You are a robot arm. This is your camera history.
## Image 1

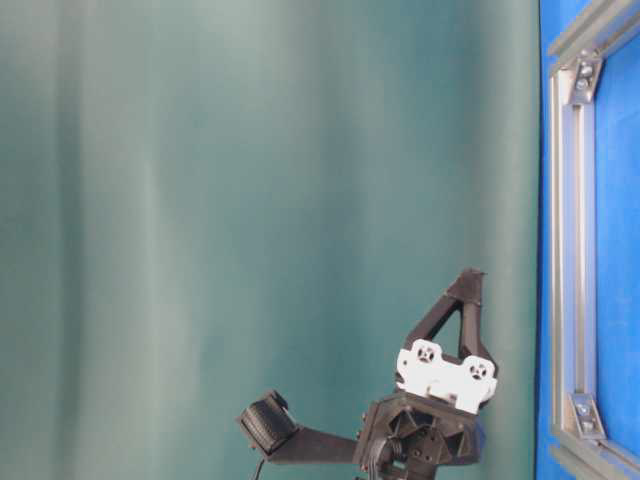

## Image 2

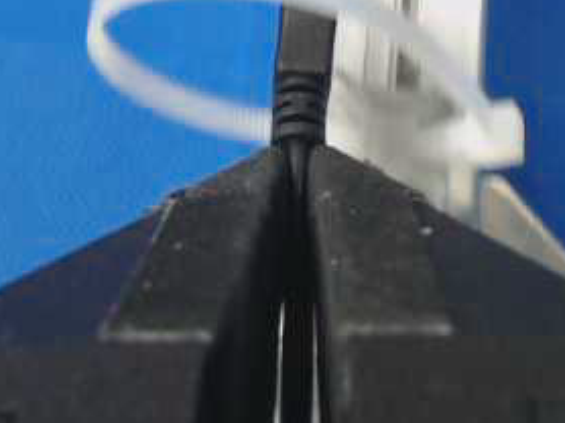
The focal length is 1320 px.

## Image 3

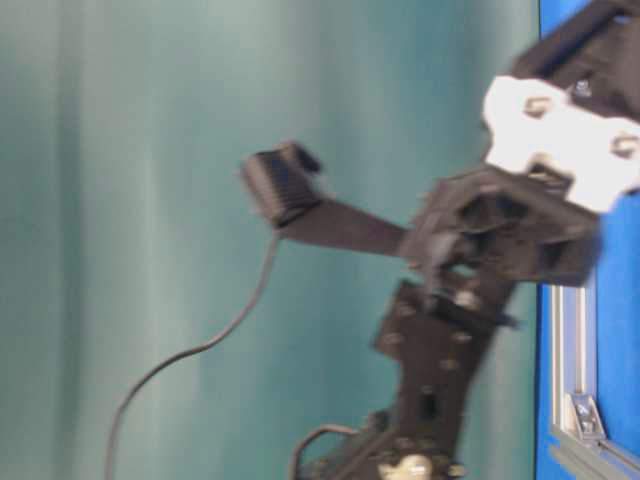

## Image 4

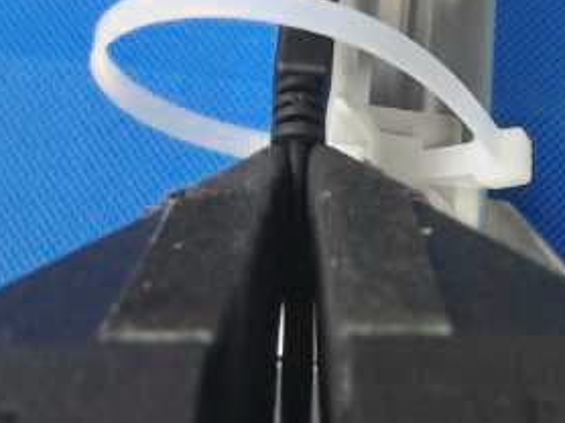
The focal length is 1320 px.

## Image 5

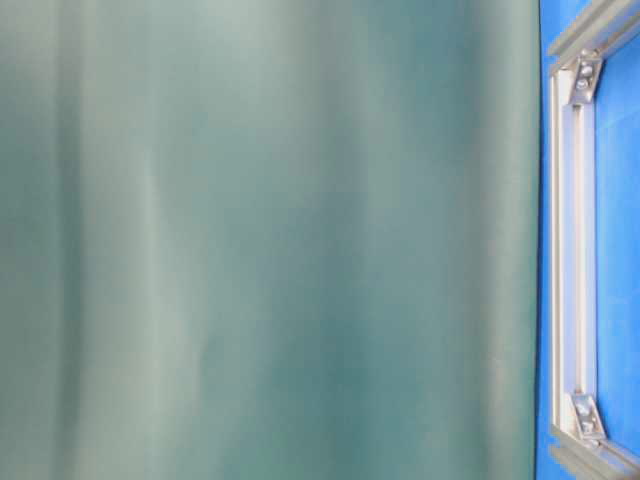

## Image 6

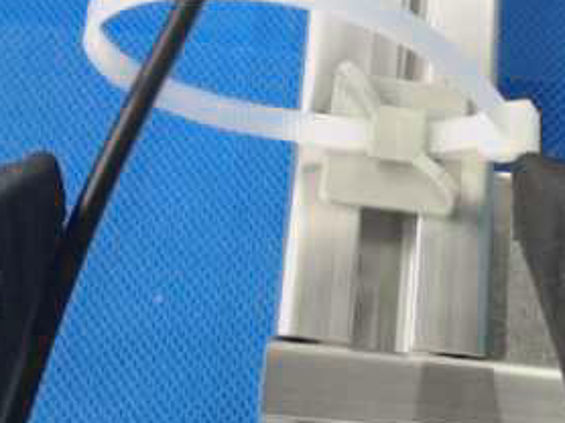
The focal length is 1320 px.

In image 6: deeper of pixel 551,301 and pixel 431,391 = Pixel 431,391.
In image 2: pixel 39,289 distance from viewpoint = 0.094 m.
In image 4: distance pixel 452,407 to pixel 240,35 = 0.168 m.
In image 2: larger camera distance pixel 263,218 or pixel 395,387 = Pixel 263,218.
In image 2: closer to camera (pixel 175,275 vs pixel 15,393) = Pixel 15,393.
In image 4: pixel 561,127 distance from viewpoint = 0.233 m.
